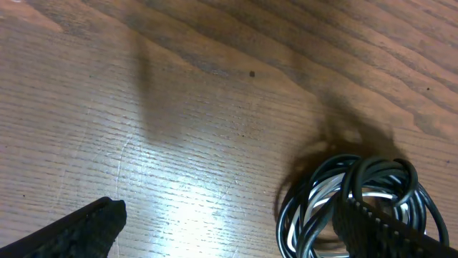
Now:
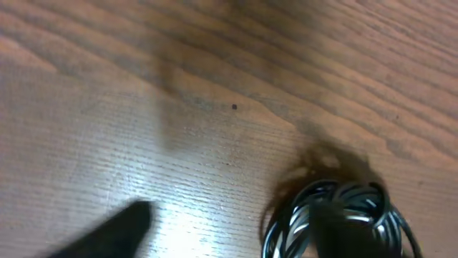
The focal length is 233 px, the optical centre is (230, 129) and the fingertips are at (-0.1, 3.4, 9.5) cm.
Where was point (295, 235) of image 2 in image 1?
[314, 210]
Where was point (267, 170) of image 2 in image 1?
[284, 143]
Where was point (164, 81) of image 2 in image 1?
[178, 44]
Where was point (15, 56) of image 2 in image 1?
[18, 11]
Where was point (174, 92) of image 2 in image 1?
[188, 57]
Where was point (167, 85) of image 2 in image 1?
[180, 49]
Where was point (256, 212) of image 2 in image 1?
[271, 187]
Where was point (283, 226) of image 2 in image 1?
[300, 200]
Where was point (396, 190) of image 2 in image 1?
[421, 169]
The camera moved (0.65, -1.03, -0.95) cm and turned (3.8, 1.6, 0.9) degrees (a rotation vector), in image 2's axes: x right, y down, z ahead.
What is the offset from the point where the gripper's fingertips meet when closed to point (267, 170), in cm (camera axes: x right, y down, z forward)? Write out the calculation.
Same point in image 1: (284, 143)
Lens distortion: small
With the camera's turn undone = (284, 143) rotated by (-3.8, -1.6, -0.9) degrees = (278, 158)
Parallax in y = 158 − 170 = -12 px
Pixels from centre = 158 − 129 = 29 px
Depth = (focal length × move down − pixels from centre × move ahead) ÷ parallax = (233 × (-1.03) − 29 × (-0.95)) ÷ (-12) = (-239.99 − (-27.55)) ÷ (-12) = -212.44 ÷ (-12) = 17.7 cm
Right of the camera = (x − centre x) × depth ÷ focal length = (267 − 230) × 17.7 ÷ 233 = 2.8 cm
Down from the camera = (y − centre y) × depth ÷ focal length = (170 − 129) × 17.7 ÷ 233 = 3.1 cm
From the fingertips = (right, down, depth) − fingertips = (2.8, 3.1, 17.7) − (-0.1, 3.4, 9.5) = (2.9, -0.3, 8.2) cm
Between the fingers? no
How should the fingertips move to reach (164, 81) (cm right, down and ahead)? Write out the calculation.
Same point in image 1: (178, 44)
Lens distortion: small
With the camera's turn undone = (178, 44) rotated by (-3.8, -1.6, -0.9) degrees = (171, 61)
Parallax in y = 61 − 81 = -20 px
Pixels from centre = 61 − 129 = -68 px
Depth = (focal length × move down − pixels from centre × move ahead) ÷ parallax = (233 × (-1.03) − (-68) × (-0.95)) ÷ (-20) = (-239.99 − 64.6) ÷ (-20) = -304.59 ÷ (-20) = 15.2 cm
Right of the camera = (x − centre x) × depth ÷ focal length = (164 − 230) × 15.2 ÷ 233 = -4.3 cm
Down from the camera = (y − centre y) × depth ÷ focal length = (81 − 129) × 15.2 ÷ 233 = -3.1 cm
From the fingertips = (right, down, depth) − fingertips = (-4.3, -3.1, 15.2) − (-0.1, 3.4, 9.5) = (-4.2, -6.5, 5.7) cm
Between the fingers? no
